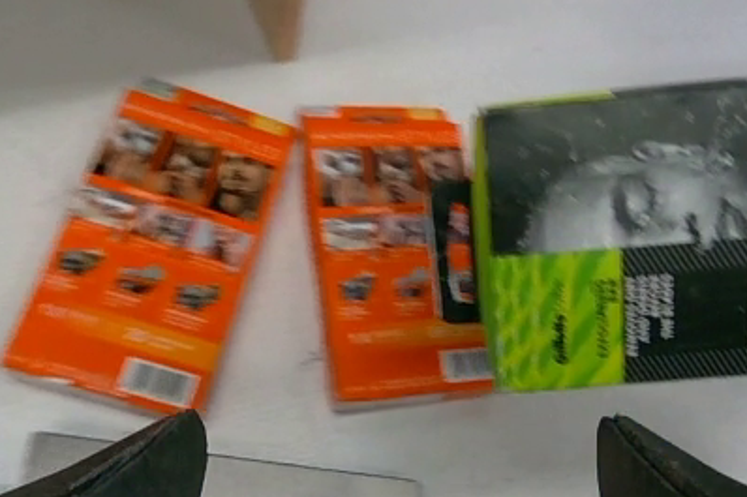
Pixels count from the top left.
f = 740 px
**Question:** Is a right pan the correct fix for the orange pack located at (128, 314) being off-centre?
**Answer:** no

**Question:** In the picture, is moving to the orange pack from the centre a move away from or towards the left edge?
**Answer:** towards

